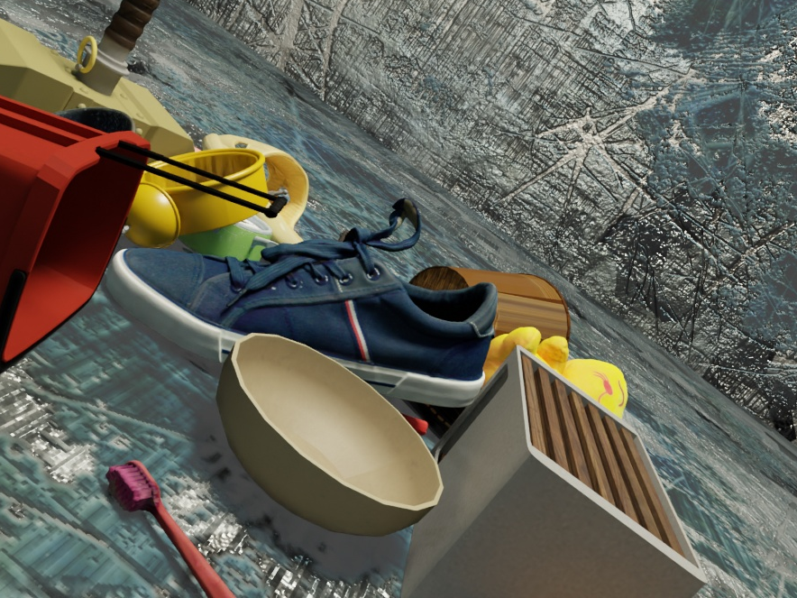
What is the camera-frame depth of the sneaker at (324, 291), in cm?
60.4
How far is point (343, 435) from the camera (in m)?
0.477
